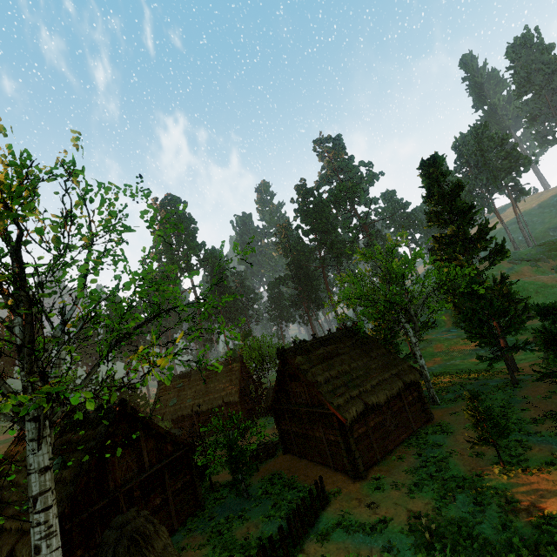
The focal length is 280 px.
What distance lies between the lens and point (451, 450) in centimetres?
1567

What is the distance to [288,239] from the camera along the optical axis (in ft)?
247

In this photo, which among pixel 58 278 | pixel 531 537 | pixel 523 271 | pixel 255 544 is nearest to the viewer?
pixel 58 278

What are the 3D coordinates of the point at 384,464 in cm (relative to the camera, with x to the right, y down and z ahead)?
(624, 1097, 1644)

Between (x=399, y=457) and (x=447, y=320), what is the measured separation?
48360 mm

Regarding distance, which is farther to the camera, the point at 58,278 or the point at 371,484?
the point at 371,484

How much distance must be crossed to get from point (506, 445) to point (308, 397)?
10897 mm

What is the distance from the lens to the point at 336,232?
6912 centimetres

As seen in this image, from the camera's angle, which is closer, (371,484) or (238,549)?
(238,549)

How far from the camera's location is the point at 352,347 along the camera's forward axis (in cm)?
2214

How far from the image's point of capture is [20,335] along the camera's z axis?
8.48 metres

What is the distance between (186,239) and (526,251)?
83.3 m

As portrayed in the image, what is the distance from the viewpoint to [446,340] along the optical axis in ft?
147

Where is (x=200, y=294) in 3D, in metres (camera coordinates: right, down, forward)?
(-3.56, 0.74, 12.73)

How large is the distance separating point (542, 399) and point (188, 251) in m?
67.3

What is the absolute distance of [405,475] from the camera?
583 inches

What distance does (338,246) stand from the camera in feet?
222

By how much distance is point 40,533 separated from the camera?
765 centimetres

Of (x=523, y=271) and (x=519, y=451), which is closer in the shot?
(x=519, y=451)

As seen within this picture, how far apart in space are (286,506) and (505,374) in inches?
964

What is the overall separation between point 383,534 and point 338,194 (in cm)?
6224

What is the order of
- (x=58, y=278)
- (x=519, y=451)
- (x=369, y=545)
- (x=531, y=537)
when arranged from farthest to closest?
(x=519, y=451) → (x=369, y=545) → (x=531, y=537) → (x=58, y=278)

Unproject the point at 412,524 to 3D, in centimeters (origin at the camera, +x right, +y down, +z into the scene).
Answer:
(552, 1009, 1143)
